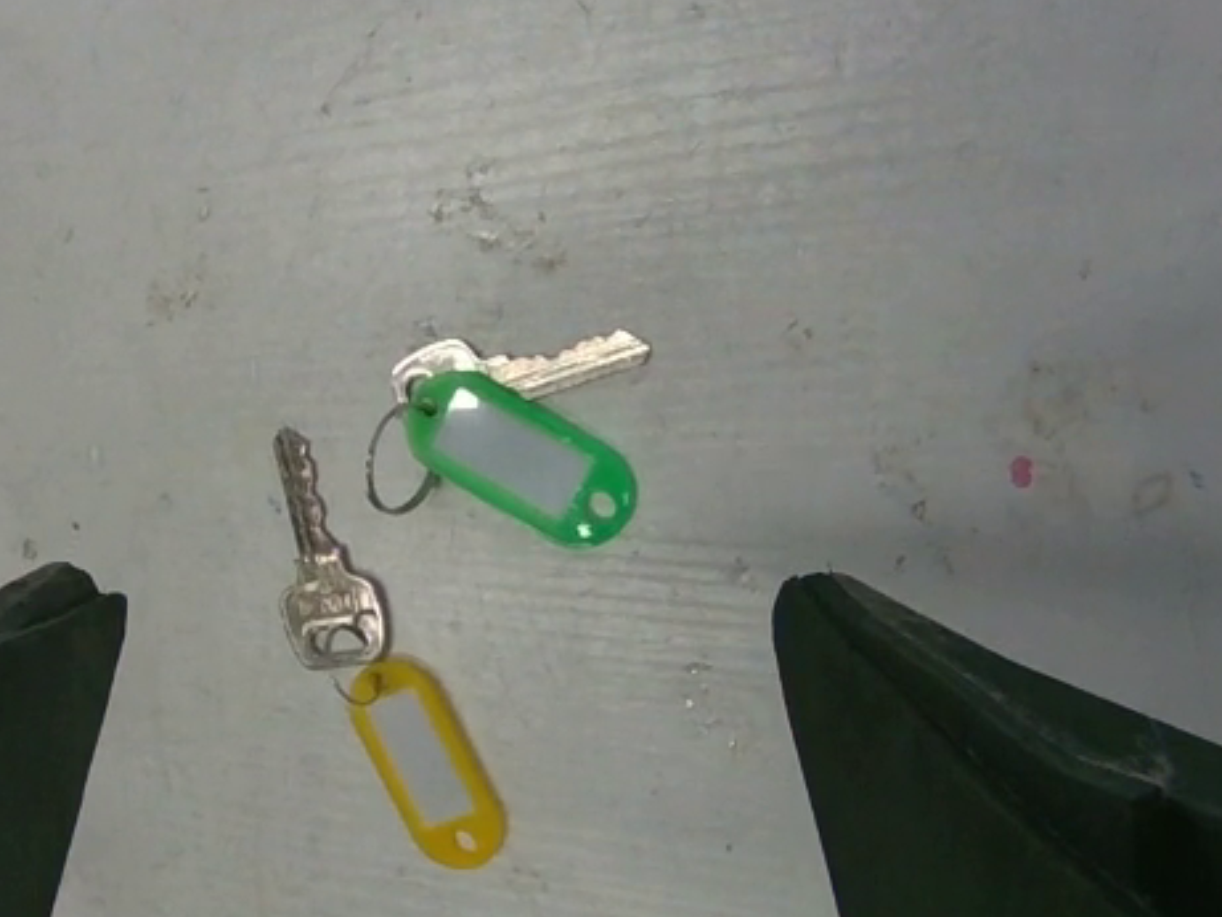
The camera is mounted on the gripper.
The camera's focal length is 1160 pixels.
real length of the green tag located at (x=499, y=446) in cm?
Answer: 5.0
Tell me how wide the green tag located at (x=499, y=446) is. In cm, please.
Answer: 2.2
